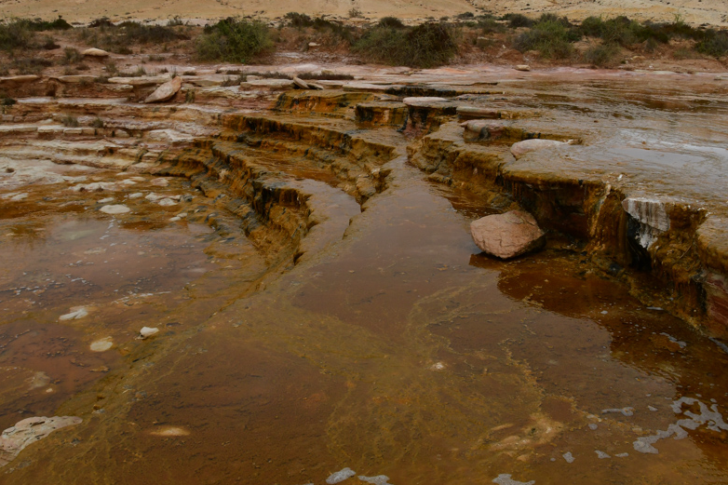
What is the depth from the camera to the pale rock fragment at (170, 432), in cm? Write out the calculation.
Opposite edges: (151, 432), (189, 432)
Actual size across the line of sight ≈ 18.5 cm
Size in the image = 189 - 151 = 38 px
Focal length ≈ 500 px
Distance from the camera = focal length · actual size / size in the image = 500 · 18.5 / 38 = 243.4 cm
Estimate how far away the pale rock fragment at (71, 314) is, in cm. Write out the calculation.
Opposite edges: (58, 317), (88, 311)
Actual size across the line of sight ≈ 27.6 cm
Size in the image = √((88 - 58)² + (317 - 311)²) = 31 px
Distance from the camera = focal length · actual size / size in the image = 500 · 27.6 / 31 = 445.2 cm
